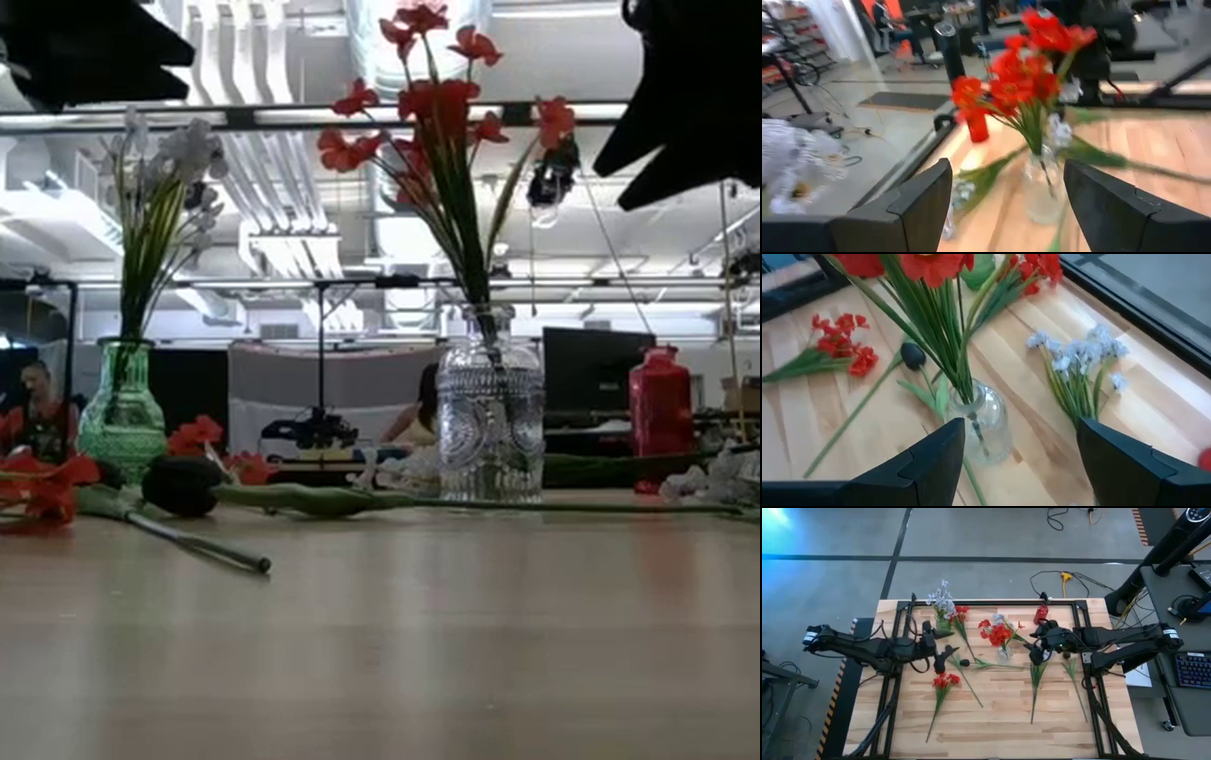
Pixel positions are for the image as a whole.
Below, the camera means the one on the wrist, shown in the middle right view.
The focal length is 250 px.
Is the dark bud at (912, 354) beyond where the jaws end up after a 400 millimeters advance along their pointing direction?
Nope
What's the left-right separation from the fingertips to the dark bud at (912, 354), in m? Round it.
0.15 meters to the left, roughly.
